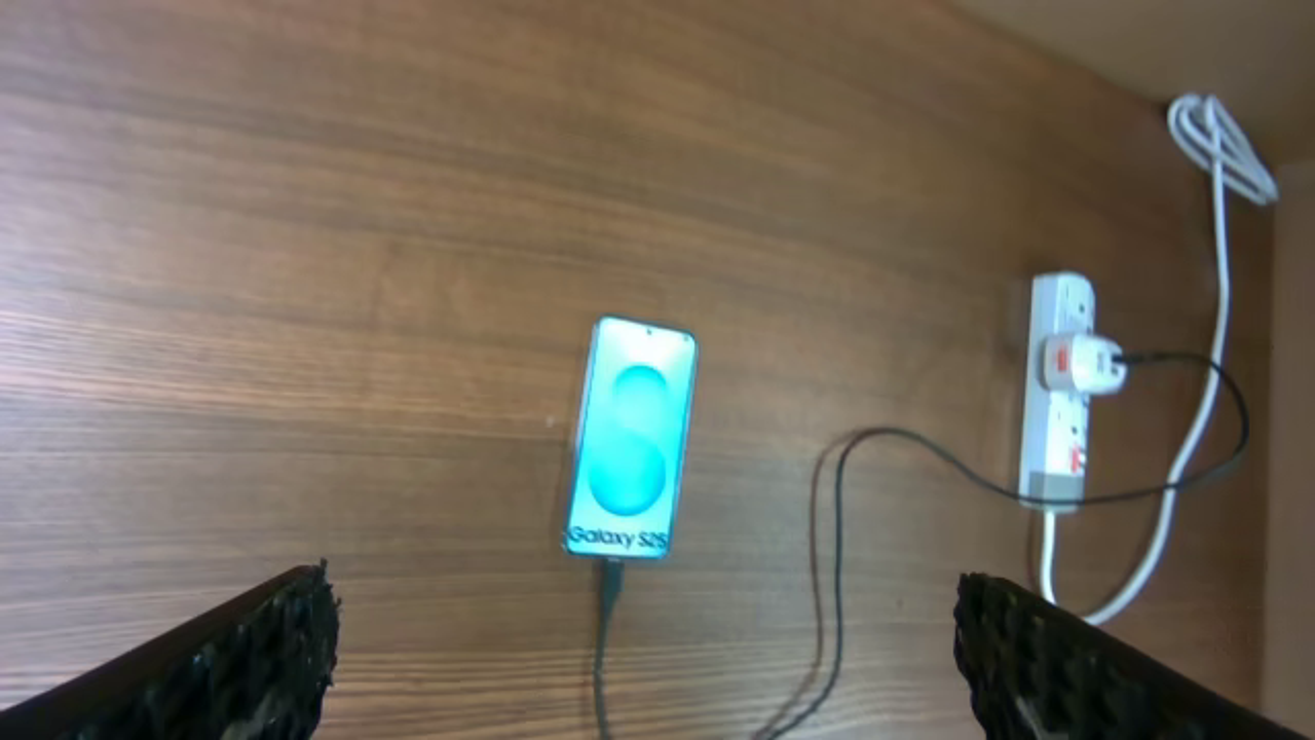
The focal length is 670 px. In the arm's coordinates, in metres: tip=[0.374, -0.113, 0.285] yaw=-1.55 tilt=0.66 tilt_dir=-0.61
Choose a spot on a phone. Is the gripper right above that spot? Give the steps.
Phone: at (631, 436)
Spot straight below the gripper: (428, 459)
Offset right in the picture ~ 0.120 m
Offset up in the picture ~ 0.013 m
Picture right, in the arm's axes = (cos(yaw), sin(yaw)) = (cos(-1.55), sin(-1.55)) = (0.021, -1.000)
Picture up, in the arm's axes = (-sin(yaw), cos(yaw)) = (1.000, 0.021)
Move = offset right * picture right + offset up * picture up = 0.120 * (0.021, -1.000) + 0.013 * (1.000, 0.021) = (0.016, -0.120) m
Goal = tip + move = (0.374, -0.113) + (0.016, -0.120) = (0.390, -0.233) m
Length of the move = sqrt(0.016**2 + (-0.120)**2) = 0.121 m
Lined up (within 0.02 m)? 0.121 >= 0.02, so no
